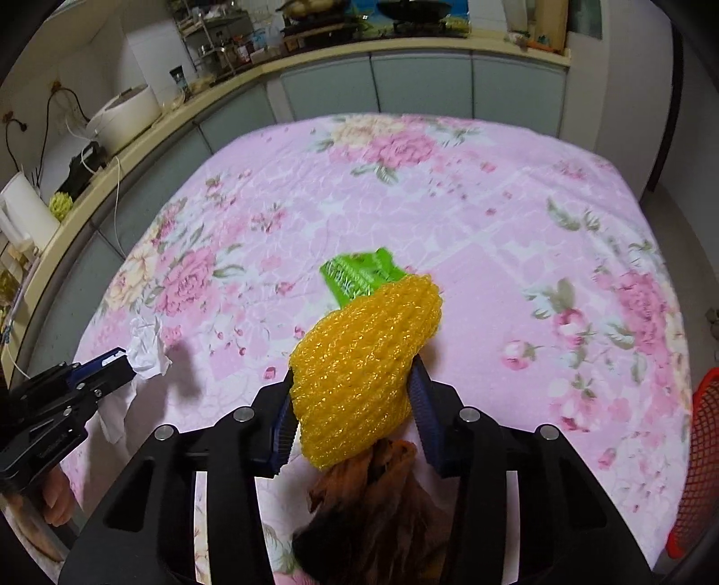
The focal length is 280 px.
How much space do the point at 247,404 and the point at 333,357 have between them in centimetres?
9.4

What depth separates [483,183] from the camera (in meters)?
0.231

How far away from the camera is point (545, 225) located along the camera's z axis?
191 mm

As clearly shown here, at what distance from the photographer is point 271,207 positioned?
271 millimetres

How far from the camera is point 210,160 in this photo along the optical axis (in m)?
0.381

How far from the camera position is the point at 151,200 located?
0.511 meters

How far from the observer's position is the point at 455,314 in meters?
0.169

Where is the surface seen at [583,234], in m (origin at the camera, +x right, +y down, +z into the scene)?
(0.198, -0.053, 0.177)

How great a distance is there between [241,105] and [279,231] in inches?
34.31

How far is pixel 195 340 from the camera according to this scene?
0.645ft

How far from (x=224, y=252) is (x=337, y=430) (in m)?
0.214

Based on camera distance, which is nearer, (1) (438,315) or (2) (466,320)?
(1) (438,315)

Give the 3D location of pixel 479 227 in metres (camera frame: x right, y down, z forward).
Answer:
(0.099, -0.054, 0.203)

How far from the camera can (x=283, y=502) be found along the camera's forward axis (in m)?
0.122

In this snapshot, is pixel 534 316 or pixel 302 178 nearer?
pixel 534 316

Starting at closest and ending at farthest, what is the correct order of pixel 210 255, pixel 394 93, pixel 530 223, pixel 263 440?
1. pixel 263 440
2. pixel 530 223
3. pixel 210 255
4. pixel 394 93

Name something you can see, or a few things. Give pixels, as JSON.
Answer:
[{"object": "yellow foam net", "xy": [364, 354]}]

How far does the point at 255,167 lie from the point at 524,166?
13.06 inches
